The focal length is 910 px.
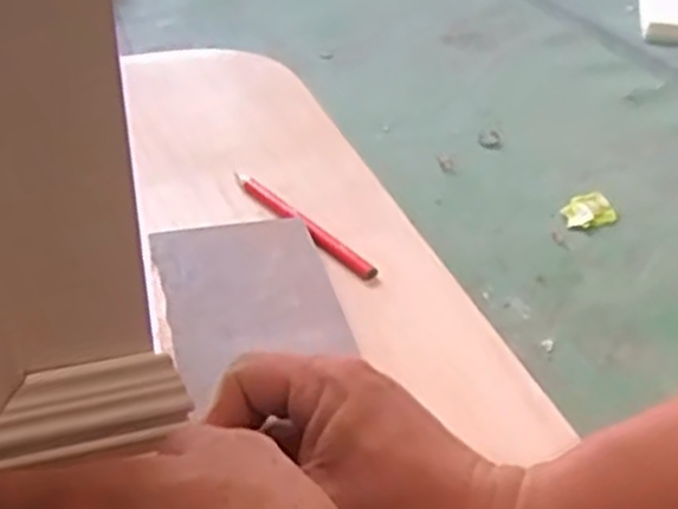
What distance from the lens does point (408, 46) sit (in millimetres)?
1449

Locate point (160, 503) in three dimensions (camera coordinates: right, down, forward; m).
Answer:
(-0.049, 0.069, 0.251)

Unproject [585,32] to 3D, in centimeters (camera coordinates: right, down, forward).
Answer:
(41.0, -37.0, 152.1)

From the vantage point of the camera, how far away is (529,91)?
1276 millimetres

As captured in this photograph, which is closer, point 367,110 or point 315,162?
point 315,162

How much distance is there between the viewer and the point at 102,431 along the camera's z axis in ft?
1.052

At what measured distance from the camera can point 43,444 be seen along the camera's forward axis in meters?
0.314

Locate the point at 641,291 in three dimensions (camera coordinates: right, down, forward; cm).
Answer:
(28.2, 3.5, 86.1)

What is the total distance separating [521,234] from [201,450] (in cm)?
70.6

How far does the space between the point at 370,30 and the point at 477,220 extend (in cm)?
66.9

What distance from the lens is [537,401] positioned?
45.1 centimetres

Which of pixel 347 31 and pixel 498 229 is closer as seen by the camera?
pixel 498 229

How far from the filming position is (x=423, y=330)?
50.3 cm

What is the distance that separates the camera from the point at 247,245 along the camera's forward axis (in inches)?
21.62

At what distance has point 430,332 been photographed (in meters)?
0.502

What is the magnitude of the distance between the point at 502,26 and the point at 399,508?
1.378 meters

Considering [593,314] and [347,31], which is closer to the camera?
[593,314]

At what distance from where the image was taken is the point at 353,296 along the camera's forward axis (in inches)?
20.76

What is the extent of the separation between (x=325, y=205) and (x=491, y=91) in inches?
27.80

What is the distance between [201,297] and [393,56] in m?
0.982

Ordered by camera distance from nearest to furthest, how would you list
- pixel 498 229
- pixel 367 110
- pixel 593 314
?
pixel 593 314
pixel 498 229
pixel 367 110

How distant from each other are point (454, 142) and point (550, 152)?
11.9cm

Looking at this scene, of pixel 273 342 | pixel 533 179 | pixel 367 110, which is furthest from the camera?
pixel 367 110
